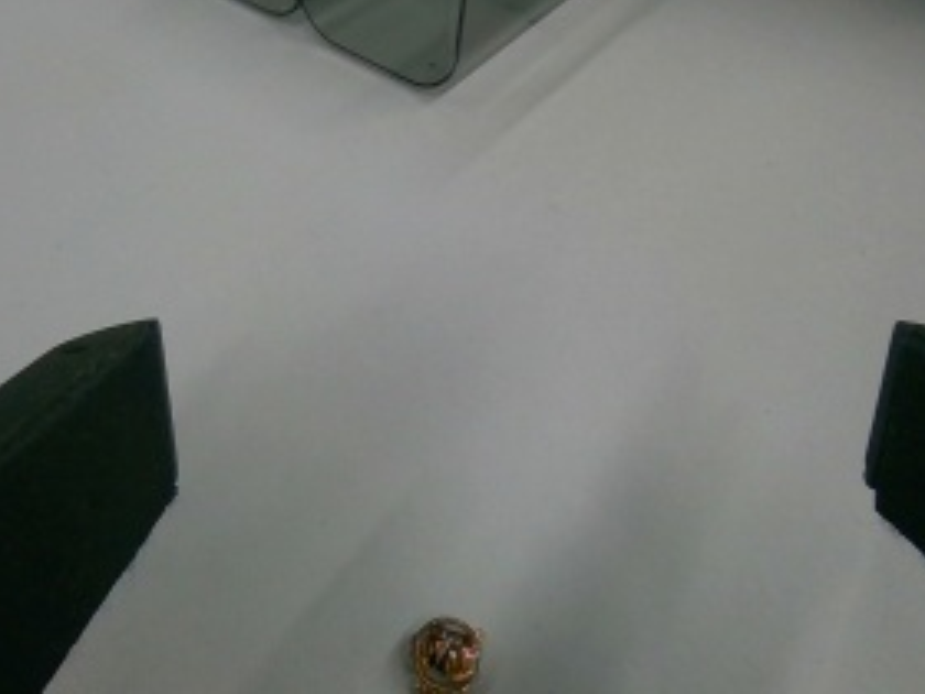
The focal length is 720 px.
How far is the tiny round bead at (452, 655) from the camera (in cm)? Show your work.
True size ≈ 1.2 cm
Opposite edges: (411, 655), (480, 655)
Size in pixels = 480 − 411 = 69 px
Depth = focal length × true size / size in pixels = 720 × 1.2 / 69 = 12.5 cm
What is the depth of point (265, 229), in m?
0.184
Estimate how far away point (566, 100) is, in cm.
23.1
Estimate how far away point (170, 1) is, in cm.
24.5
